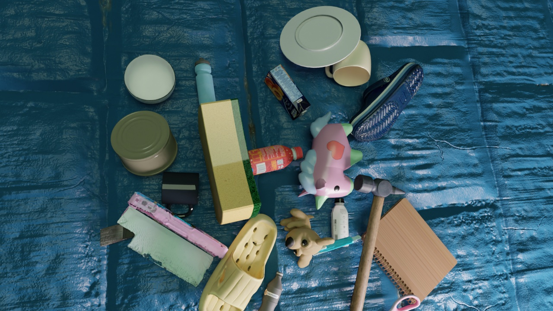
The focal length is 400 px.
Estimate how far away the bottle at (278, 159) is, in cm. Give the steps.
Edge pixels: (250, 163), (302, 151)
Physical size ≈ 12.9 cm
Size in pixels = √((302 − 250)² + (163 − 151)²) = 53 px
Distance from the camera = focal length × physical size / size in pixels = 400 × 12.9 / 53 = 97.4 cm
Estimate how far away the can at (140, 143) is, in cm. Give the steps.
Edge pixels: (110, 143), (177, 143)
Physical size ≈ 14.5 cm
Size in pixels = 177 − 110 = 67 px
Distance from the camera = focal length × physical size / size in pixels = 400 × 14.5 / 67 = 86.6 cm
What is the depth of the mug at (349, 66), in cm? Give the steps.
Edge pixels: (327, 76), (367, 45)
Physical size ≈ 13.2 cm
Size in pixels = √((367 − 327)² + (76 − 45)²) = 51 px
Distance from the camera = focal length × physical size / size in pixels = 400 × 13.2 / 51 = 103.5 cm
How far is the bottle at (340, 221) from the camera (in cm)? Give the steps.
Edge pixels: (339, 198), (340, 238)
Physical size ≈ 9.9 cm
Size in pixels = √((340 − 339)² + (238 − 198)²) = 40 px
Distance from the camera = focal length × physical size / size in pixels = 400 × 9.9 / 40 = 99.0 cm
